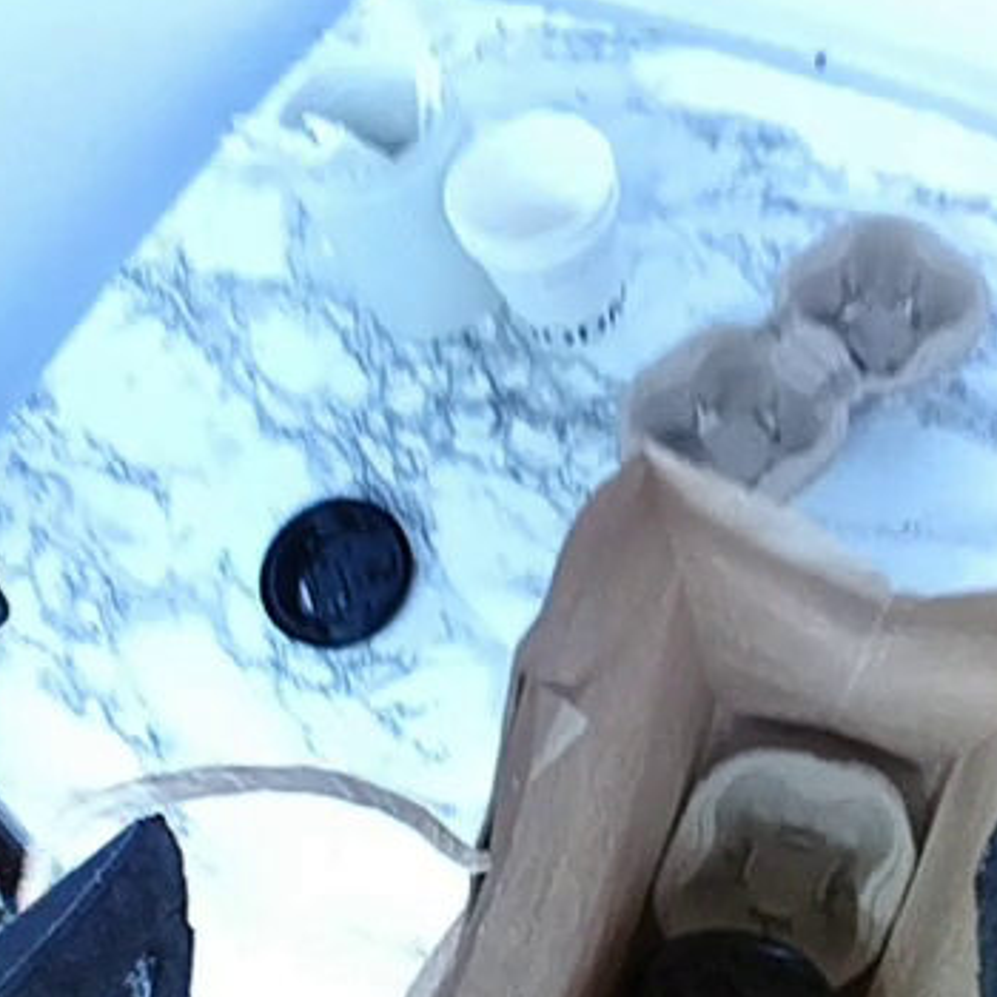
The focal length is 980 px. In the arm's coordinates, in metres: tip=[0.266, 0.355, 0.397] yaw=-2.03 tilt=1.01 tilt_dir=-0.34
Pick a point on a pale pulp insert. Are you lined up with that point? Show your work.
Pale pulp insert: at (793, 850)
Going straight down, the gripper lands at: (734, 908)
Offset right in the image: about 0.028 m
Offset up in the image: about 0.026 m
Image right, in the arm's axes = (cos(yaw), sin(yaw)) = (cos(-2.03), sin(-2.03)) = (-0.443, -0.896)
Image up, in the arm's axes = (-sin(yaw), cos(yaw)) = (0.896, -0.443)
Move = offset right * image right + offset up * image up = 0.028 * (-0.443, -0.896) + 0.026 * (0.896, -0.443) = (0.011, -0.037) m
Goal = tip + move = (0.266, 0.355) + (0.011, -0.037) = (0.277, 0.318) m
Length of the move = sqrt(0.011^2 + (-0.037)^2) = 0.039 m
Lined up (within 0.02 m)? 0.039 >= 0.02, so no
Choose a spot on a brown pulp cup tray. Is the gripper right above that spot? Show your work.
Brown pulp cup tray: at (813, 360)
Going straight down, the gripper lands at: (734, 908)
Offset right in the image: about 0.062 m
Offset up in the image: about 0.264 m
Image right, in the arm's axes = (cos(yaw), sin(yaw)) = (cos(-2.03), sin(-2.03)) = (-0.443, -0.896)
Image up, in the arm's axes = (-sin(yaw), cos(yaw)) = (0.896, -0.443)
Move = offset right * image right + offset up * image up = 0.062 * (-0.443, -0.896) + 0.264 * (0.896, -0.443) = (0.209, -0.173) m
Goal = tip + move = (0.266, 0.355) + (0.209, -0.173) = (0.475, 0.182) m
Length of the move = sqrt(0.209^2 + (-0.173)^2) = 0.271 m
Lined up (within 0.02 m)? 0.271 >= 0.02, so no
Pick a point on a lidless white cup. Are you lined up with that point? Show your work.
Lidless white cup: at (536, 217)
Going straight down, the gripper lands at: (734, 908)
Offset right in the image: about -0.068 m
Offset up in the image: about 0.325 m
Image right, in the arm's axes = (cos(yaw), sin(yaw)) = (cos(-2.03), sin(-2.03)) = (-0.443, -0.896)
Image up, in the arm's axes = (-sin(yaw), cos(yaw)) = (0.896, -0.443)
Move = offset right * image right + offset up * image up = -0.068 * (-0.443, -0.896) + 0.325 * (0.896, -0.443) = (0.321, -0.083) m
Goal = tip + move = (0.266, 0.355) + (0.321, -0.083) = (0.587, 0.272) m
Length of the move = sqrt(0.321^2 + (-0.083)^2) = 0.332 m
Lined up (within 0.02 m)? 0.332 >= 0.02, so no
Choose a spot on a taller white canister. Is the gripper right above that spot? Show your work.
Taller white canister: at (371, 180)
Going straight down, the gripper lands at: (734, 908)
Offset right in the image: about -0.147 m
Offset up in the image: about 0.339 m
Image right, in the arm's axes = (cos(yaw), sin(yaw)) = (cos(-2.03), sin(-2.03)) = (-0.443, -0.896)
Image up, in the arm's axes = (-sin(yaw), cos(yaw)) = (0.896, -0.443)
Move = offset right * image right + offset up * image up = -0.147 * (-0.443, -0.896) + 0.339 * (0.896, -0.443) = (0.369, -0.018) m
Goal = tip + move = (0.266, 0.355) + (0.369, -0.018) = (0.635, 0.337) m
Length of the move = sqrt(0.369^2 + (-0.018)^2) = 0.369 m
Lined up (within 0.02 m)? 0.369 >= 0.02, so no
